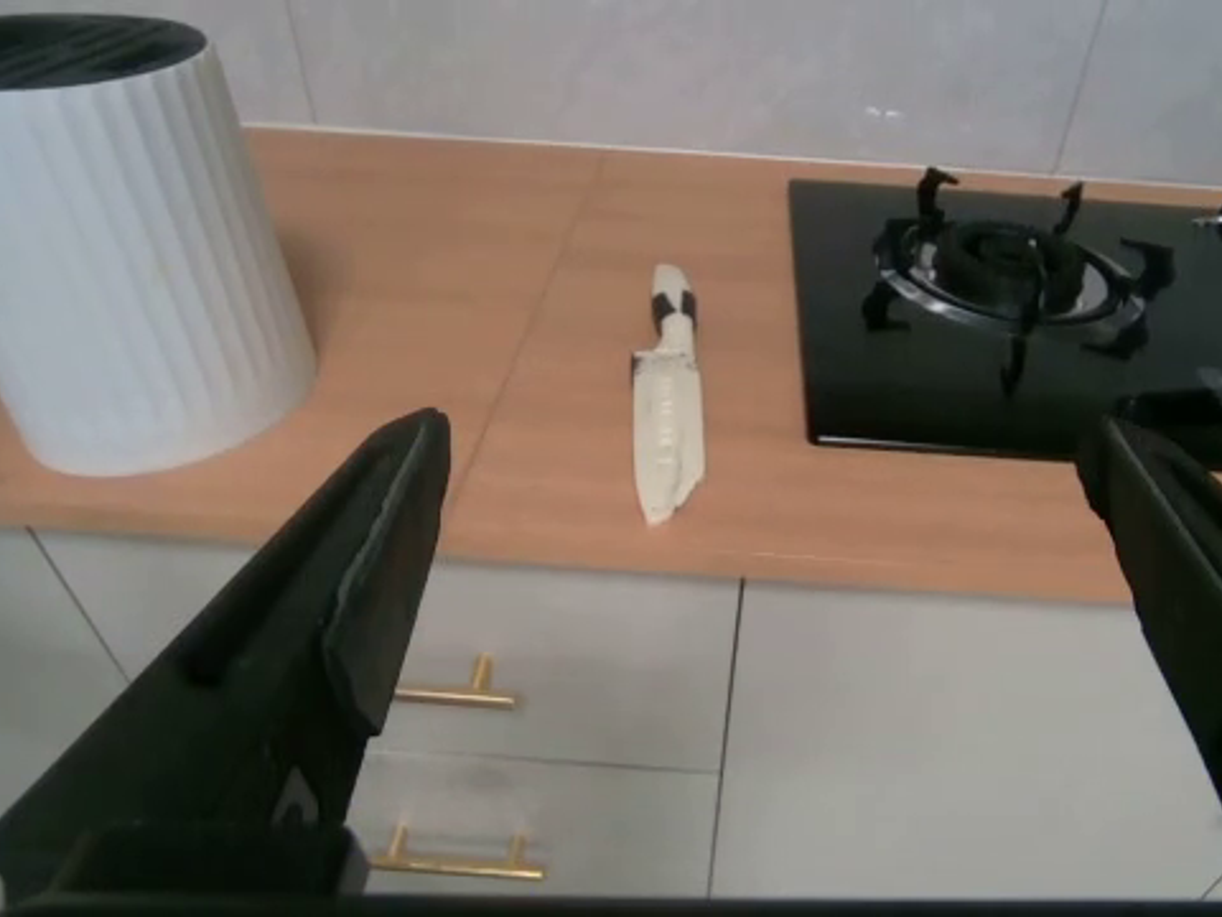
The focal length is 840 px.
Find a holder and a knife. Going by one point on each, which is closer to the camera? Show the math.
Holder: at (87, 243), depth: about 36.9 cm
Knife: at (665, 419), depth: about 49.3 cm
Comparison: 36.9 < 49.3
Closer: holder
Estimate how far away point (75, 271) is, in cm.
37.3
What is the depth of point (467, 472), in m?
0.464
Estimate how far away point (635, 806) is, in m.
0.659
